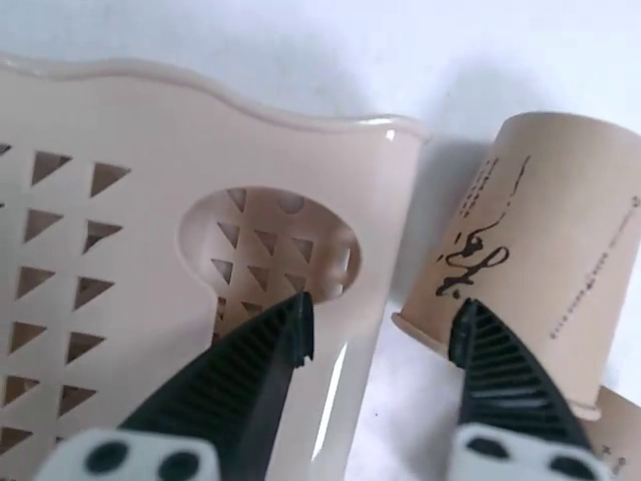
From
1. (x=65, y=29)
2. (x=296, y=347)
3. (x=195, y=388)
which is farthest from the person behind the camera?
(x=65, y=29)

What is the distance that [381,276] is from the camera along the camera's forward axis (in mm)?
140

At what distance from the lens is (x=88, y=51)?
17.9cm

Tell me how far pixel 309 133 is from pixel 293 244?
69 mm

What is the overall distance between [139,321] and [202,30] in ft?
0.38

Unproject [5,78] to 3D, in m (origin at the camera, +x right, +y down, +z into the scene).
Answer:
(-0.088, -0.044, 0.122)

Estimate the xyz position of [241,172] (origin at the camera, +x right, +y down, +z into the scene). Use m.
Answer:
(-0.025, -0.020, 0.130)

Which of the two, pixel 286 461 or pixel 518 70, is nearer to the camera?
pixel 286 461

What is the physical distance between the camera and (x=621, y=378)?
0.20 m

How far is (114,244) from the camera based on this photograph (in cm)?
13.2

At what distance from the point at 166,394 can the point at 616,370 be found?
7.84 inches

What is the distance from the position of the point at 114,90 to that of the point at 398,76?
0.11m

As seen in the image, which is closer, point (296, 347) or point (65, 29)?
point (296, 347)

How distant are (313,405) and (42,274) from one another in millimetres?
91

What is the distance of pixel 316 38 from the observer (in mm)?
179

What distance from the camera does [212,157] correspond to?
12.8 centimetres

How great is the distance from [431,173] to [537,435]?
125 millimetres

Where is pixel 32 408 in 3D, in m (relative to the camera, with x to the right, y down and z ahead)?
(-0.091, 0.051, 0.138)

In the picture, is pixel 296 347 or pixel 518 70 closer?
pixel 296 347

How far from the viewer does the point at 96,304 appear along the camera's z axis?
13.5 cm

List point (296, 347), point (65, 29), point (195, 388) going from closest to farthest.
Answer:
point (195, 388), point (296, 347), point (65, 29)

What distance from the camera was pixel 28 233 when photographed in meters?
0.13

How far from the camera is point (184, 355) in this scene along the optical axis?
0.14 meters
